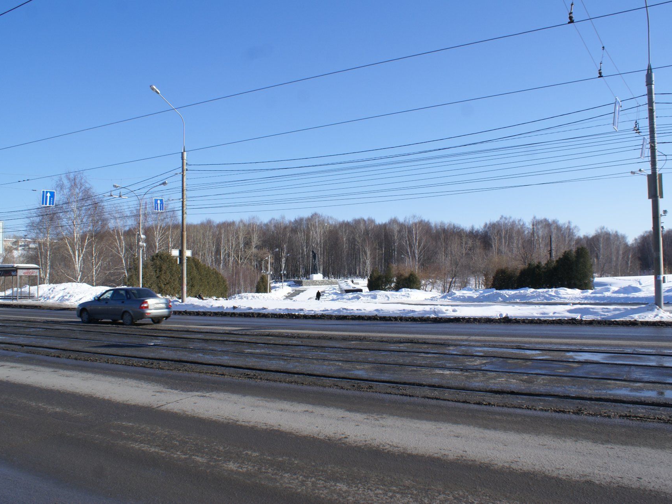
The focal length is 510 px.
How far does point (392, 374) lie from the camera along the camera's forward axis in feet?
30.2

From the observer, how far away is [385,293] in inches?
1889

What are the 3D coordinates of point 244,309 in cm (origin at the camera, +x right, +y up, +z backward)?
(-505, -318, -2804)

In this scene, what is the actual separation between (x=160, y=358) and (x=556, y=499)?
30.3 ft

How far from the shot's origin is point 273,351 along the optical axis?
12264mm

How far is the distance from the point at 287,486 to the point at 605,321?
18047 millimetres

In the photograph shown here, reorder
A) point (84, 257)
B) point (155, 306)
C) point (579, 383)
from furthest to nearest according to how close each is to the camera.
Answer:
point (84, 257) > point (155, 306) > point (579, 383)

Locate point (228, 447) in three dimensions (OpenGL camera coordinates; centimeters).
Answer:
(-116, -213, -549)

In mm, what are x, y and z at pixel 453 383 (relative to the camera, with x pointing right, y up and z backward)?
(1925, -2161, -8350)

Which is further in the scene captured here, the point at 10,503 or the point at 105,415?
the point at 105,415

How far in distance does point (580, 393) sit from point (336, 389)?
3663mm

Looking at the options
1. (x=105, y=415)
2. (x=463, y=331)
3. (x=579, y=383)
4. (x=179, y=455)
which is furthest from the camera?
(x=463, y=331)

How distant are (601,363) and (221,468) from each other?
8109 millimetres

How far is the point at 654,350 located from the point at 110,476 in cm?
1148

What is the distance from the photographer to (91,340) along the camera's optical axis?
15.1 meters

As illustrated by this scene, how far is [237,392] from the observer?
8.00 meters

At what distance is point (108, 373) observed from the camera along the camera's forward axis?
9654 millimetres

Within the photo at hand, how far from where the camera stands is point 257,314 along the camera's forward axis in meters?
25.8

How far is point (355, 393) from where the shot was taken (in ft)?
25.7

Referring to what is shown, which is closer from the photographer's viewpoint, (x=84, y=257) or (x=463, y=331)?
(x=463, y=331)

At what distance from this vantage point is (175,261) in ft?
144

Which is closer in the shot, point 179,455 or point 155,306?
point 179,455

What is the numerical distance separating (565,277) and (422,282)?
79.0ft
